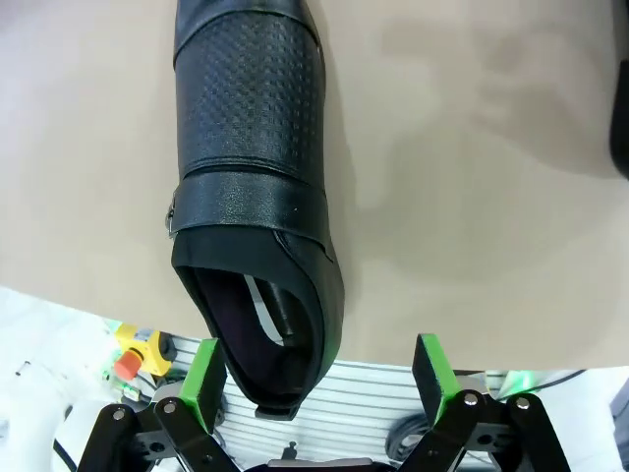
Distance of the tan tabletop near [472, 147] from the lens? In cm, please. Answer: Around 18.8 centimetres
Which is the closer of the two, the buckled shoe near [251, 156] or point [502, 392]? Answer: The buckled shoe near [251, 156]
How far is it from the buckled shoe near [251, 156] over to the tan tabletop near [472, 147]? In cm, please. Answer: Around 12.7 centimetres
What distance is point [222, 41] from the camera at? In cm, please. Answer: Around 14.6 centimetres
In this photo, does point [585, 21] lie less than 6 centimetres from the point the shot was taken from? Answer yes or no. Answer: No
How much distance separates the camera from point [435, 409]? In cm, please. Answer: Around 10.4 centimetres
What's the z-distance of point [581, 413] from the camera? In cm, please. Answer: Around 33.3 centimetres
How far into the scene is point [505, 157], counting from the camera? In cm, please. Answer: Around 18.5 centimetres
